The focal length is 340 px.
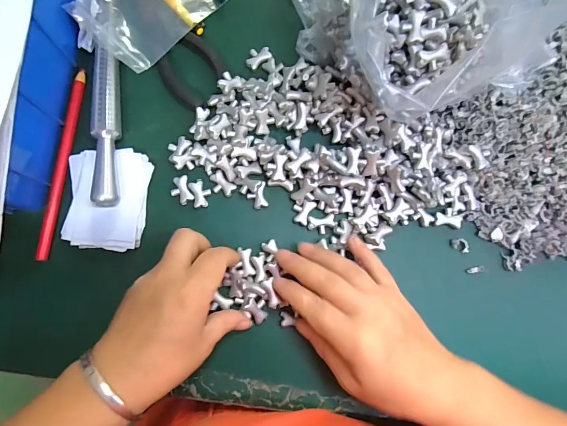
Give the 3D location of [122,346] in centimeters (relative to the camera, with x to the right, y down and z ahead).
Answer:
(-10.2, 8.5, 20.8)

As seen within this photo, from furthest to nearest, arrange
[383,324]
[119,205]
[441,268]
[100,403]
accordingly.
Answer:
[441,268] > [119,205] > [383,324] > [100,403]

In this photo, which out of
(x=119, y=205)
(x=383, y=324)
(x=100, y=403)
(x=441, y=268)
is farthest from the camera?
(x=441, y=268)

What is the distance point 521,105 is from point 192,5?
0.303 meters

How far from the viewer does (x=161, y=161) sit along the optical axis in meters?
0.299

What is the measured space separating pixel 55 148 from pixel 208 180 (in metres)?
0.132

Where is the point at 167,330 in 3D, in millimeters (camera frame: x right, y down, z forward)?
(-73, 74, 209)

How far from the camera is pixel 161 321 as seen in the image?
0.210 meters

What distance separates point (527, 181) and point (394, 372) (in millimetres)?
211

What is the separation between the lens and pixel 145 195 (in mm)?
293

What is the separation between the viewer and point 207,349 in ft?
0.781

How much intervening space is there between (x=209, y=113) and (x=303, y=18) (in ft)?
0.414

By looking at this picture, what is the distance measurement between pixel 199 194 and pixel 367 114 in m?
0.163

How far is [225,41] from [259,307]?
24.4 cm

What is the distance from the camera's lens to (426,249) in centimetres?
31.7

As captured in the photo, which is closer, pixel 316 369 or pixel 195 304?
pixel 195 304

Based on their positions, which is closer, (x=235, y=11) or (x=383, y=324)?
(x=383, y=324)

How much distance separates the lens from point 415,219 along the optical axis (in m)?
0.314

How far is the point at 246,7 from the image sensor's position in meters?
0.337

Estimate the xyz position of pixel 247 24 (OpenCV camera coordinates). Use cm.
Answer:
(-3.5, -17.8, 33.4)

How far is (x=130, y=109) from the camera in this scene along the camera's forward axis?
0.307 m

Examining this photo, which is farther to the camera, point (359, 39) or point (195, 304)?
point (359, 39)

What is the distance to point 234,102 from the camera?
1.013ft
